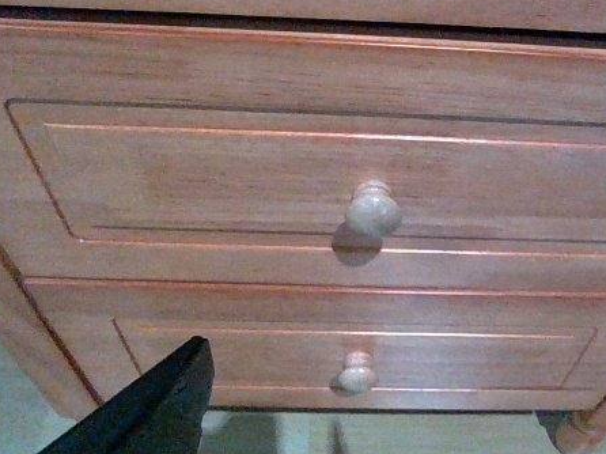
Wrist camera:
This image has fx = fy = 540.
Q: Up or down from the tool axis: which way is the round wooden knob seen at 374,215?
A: down
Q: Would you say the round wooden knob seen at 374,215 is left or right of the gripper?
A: left
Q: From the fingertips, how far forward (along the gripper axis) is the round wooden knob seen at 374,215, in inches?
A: 5.2
